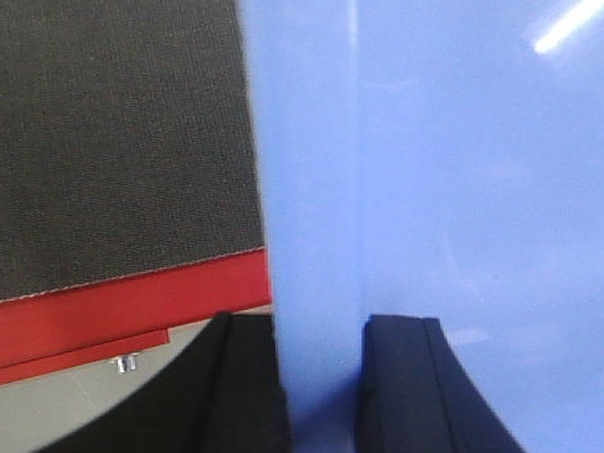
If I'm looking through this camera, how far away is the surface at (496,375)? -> Looks like 16.5 centimeters.
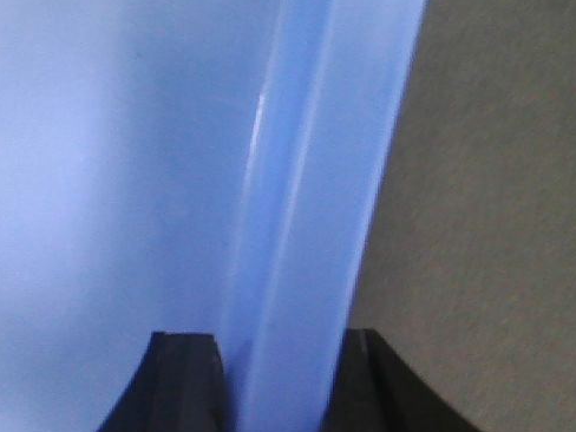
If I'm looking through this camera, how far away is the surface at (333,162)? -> Looks like 9.6 centimeters.
